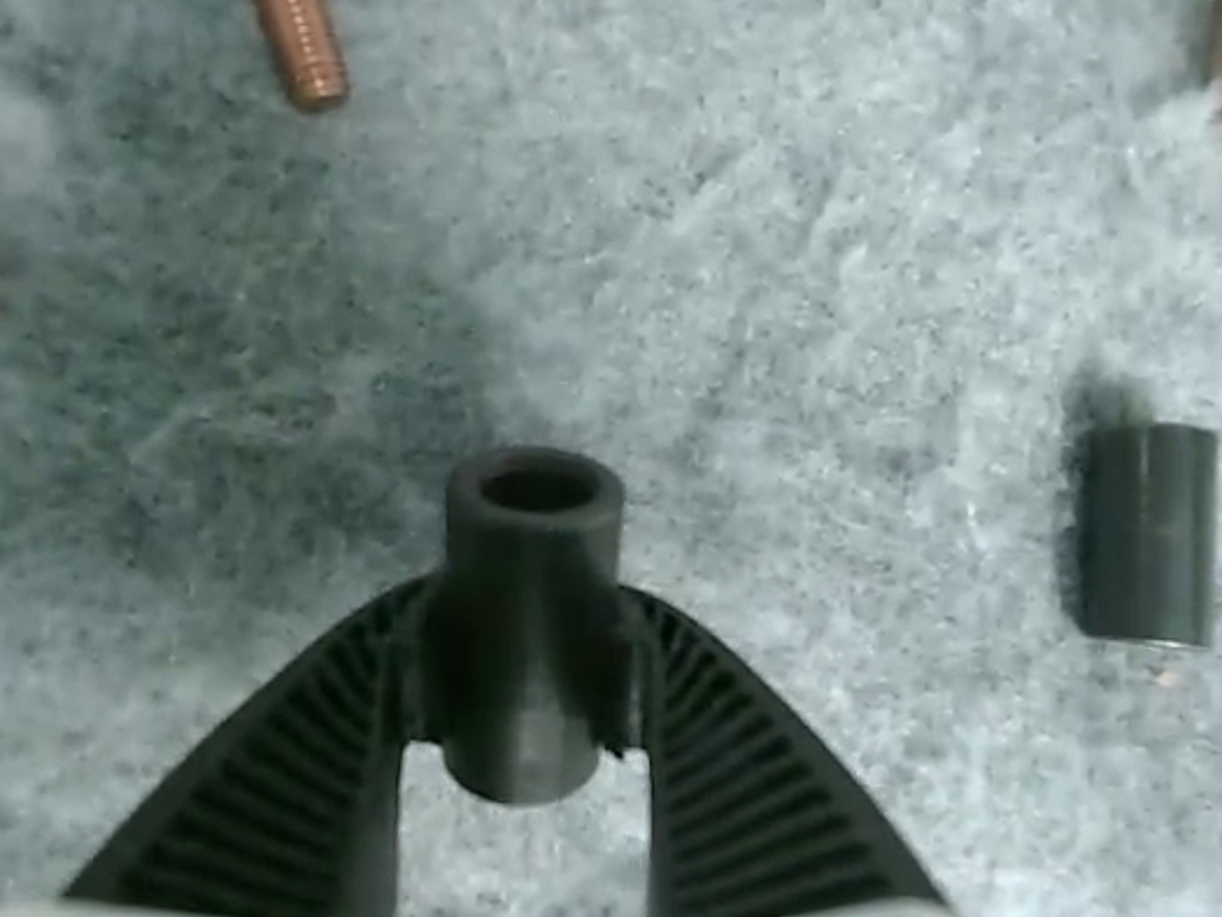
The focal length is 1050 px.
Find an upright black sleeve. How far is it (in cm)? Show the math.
Location: (531, 610)
Edge pixels: (527, 448), (527, 804)
Apparent size = 804 - 448 = 356 px
Real size ≈ 3.8 cm
Depth = focal length * real size / apparent size = 1050 * 3.8 / 356 = 11.2 cm
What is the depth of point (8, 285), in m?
0.15
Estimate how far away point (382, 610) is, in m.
0.11
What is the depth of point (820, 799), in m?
0.09
